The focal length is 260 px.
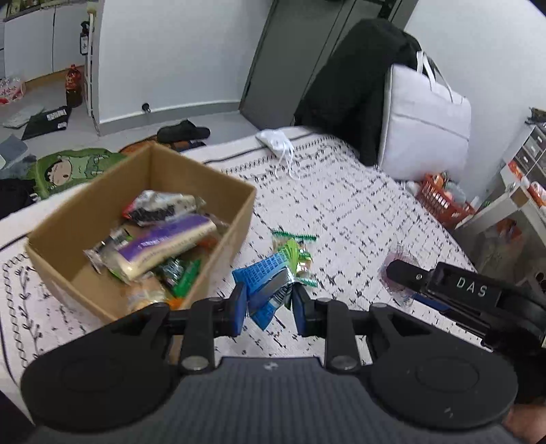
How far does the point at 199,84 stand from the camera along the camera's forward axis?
1.22 metres

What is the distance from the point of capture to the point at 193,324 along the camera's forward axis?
0.259 ft

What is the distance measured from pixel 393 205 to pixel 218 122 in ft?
3.97

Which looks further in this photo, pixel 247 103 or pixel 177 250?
pixel 247 103

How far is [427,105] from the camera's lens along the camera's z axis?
48.1 centimetres

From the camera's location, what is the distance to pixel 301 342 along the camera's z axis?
0.863 ft

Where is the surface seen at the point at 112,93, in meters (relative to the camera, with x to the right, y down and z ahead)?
(-0.757, -0.642, 0.920)

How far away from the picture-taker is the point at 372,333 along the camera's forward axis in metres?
0.08

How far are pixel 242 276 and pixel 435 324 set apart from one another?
352mm

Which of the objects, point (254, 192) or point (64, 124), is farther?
point (64, 124)

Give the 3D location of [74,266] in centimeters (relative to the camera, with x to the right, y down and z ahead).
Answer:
(-21.0, 4.2, 21.0)

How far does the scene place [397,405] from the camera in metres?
0.04

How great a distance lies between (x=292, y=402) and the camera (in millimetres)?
46

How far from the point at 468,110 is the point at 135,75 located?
136.8 cm

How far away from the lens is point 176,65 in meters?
1.04

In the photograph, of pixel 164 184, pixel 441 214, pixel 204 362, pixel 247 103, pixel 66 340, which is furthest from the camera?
pixel 247 103

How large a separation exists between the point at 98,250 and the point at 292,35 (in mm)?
1358
